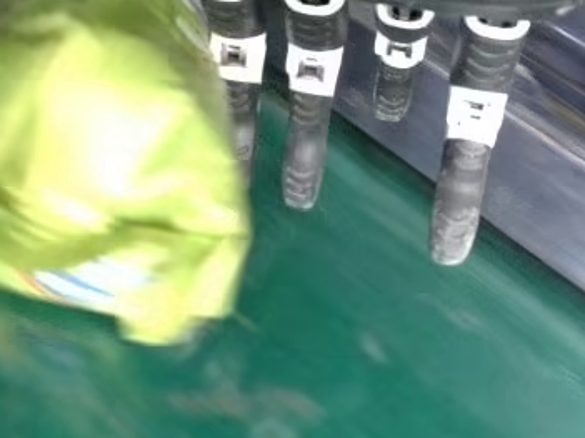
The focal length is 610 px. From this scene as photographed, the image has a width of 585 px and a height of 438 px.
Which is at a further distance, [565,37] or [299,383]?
[565,37]

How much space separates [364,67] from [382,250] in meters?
0.081

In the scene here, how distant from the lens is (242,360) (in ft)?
0.410

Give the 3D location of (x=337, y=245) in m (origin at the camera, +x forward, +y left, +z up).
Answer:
(0.171, -0.012, -0.008)

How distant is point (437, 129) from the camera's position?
0.210 metres

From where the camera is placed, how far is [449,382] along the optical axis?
0.461ft

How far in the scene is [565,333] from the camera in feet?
0.565

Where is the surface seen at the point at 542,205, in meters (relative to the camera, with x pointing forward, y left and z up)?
(0.193, -0.083, 0.003)

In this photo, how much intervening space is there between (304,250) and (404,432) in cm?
5.8

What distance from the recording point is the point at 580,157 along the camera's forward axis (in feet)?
0.599

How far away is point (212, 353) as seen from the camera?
0.123 m

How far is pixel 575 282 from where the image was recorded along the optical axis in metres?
0.191

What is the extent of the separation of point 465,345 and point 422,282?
0.024 meters

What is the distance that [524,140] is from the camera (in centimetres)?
19.3

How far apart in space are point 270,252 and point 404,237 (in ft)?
0.161

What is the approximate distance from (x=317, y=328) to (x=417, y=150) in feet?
0.322

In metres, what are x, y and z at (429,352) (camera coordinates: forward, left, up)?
(0.148, -0.033, -0.034)

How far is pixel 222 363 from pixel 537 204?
124 mm

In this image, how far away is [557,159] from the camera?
0.614 feet
